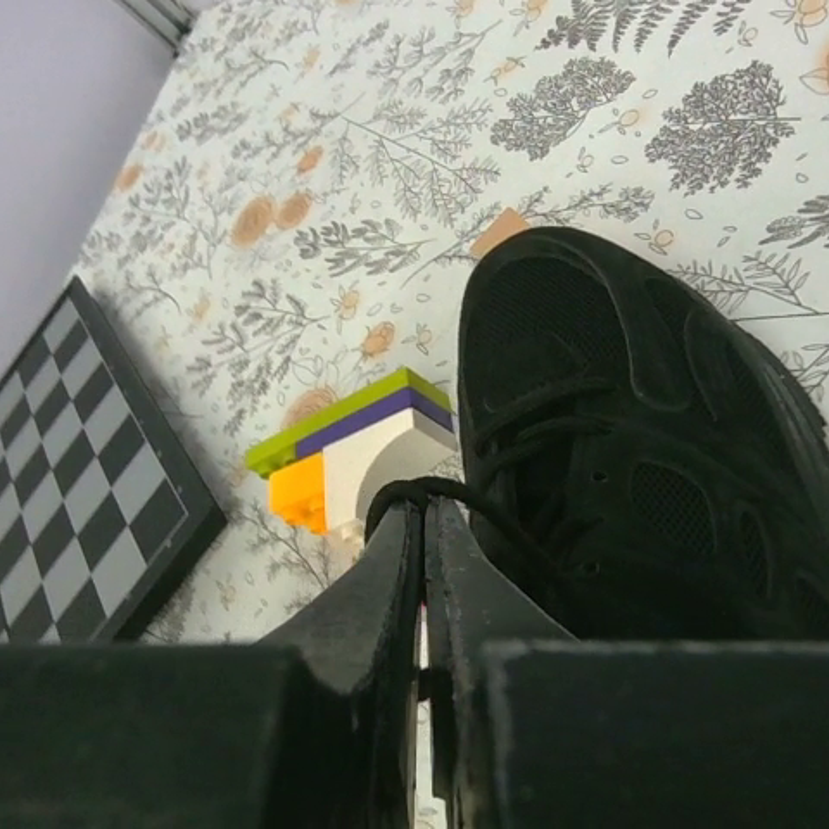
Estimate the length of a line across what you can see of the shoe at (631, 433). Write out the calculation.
Actual size ≈ 10.6 cm
Opposite edges: (459, 431), (824, 437)
Size in the image = √((824 − 459)² + (437 − 431)²) = 365 px
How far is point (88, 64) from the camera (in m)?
0.706
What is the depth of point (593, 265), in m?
0.239
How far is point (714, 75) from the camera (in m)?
0.317
